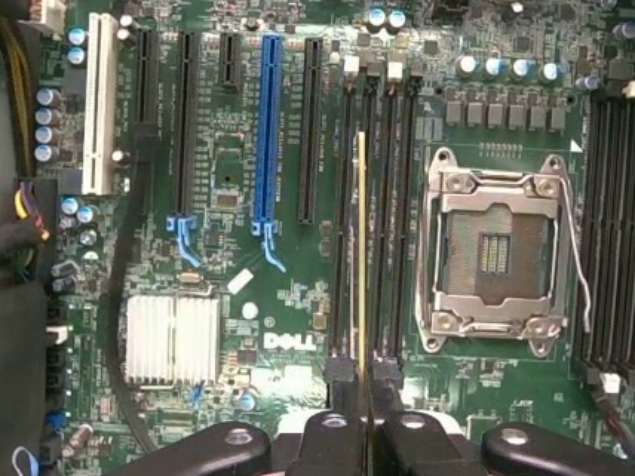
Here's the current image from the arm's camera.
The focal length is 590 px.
Input: Which image half, left or right, should the arm drop a lid in so it shares a side with the ribbed silver heatsink?
Output: left
Input: Facing the camera, which way do I nudge the square processor socket so it gets nearer the ribbed silver heatsink, my right or left?
Output: right
Input: If this photo were flipped upside down, would the square processor socket appear above the ribbed silver heatsink?
Output: no
Input: If an object sitting exactly at the photo's centre swapped places with the square processor socket, which way would the square processor socket move, left or right?
Output: left
Input: Cropping slivers off the image's upper edge, which object is lost sooner, the square processor socket or the ribbed silver heatsink?
Output: the square processor socket
